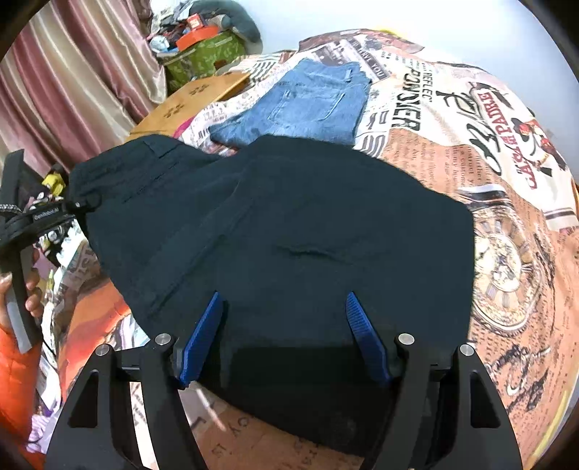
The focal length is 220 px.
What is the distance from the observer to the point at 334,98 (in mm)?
327

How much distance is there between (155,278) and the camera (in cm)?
14.5

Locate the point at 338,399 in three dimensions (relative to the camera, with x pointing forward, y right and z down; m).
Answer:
(0.089, 0.028, 0.080)

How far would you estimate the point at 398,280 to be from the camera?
12.3 cm

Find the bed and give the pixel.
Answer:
[489,181]

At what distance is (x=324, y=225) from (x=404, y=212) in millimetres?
64

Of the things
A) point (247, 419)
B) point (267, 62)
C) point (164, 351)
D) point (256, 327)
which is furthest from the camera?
point (267, 62)

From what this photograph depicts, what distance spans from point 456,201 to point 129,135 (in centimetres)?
88.0

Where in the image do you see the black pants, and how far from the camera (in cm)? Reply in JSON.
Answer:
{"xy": [290, 231], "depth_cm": 15.7}

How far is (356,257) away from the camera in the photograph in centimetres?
13.7

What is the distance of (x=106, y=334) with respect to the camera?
14.4 cm

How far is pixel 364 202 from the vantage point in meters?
0.160

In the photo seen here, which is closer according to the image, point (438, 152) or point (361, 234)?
point (361, 234)

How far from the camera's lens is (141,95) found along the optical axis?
1094mm

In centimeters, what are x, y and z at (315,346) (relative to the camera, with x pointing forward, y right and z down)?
(10.8, 1.7, 5.6)

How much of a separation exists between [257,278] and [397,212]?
4.41 inches

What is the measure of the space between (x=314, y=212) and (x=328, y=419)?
13.5 cm

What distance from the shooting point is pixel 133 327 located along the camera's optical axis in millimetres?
139

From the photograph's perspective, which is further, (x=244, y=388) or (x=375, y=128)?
(x=375, y=128)
